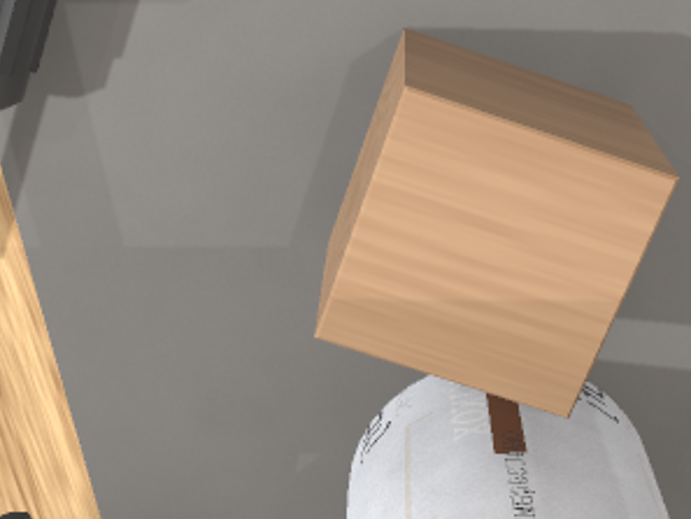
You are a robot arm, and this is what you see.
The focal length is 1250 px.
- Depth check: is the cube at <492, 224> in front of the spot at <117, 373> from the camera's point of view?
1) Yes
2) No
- 1)
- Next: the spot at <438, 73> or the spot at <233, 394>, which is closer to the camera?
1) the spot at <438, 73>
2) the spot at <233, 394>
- 1)
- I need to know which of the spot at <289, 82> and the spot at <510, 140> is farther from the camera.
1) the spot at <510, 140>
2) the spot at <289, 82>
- 2)
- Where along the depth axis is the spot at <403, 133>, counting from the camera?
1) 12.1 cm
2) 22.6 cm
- 2)
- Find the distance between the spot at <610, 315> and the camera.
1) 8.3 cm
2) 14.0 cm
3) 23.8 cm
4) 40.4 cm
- 3)
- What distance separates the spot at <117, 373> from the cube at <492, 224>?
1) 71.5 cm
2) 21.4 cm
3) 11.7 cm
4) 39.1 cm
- 3)
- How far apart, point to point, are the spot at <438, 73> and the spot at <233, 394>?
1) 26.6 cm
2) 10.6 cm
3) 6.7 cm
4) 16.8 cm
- 2)
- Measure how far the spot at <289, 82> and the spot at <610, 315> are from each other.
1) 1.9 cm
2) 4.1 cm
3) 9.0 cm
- 3)
